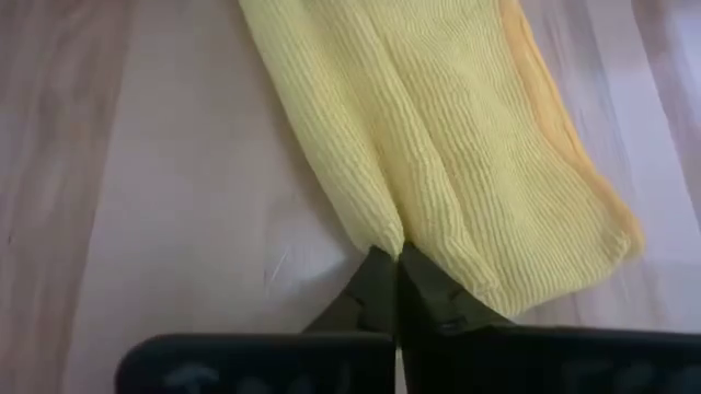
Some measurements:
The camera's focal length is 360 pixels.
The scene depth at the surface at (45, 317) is 7.3 cm.
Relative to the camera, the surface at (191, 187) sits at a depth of 8.7 cm.
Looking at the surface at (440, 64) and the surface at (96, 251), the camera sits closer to the surface at (96, 251).
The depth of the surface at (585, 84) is 15.7 cm.
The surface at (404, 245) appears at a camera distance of 10.3 cm.
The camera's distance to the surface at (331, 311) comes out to 6.5 cm.
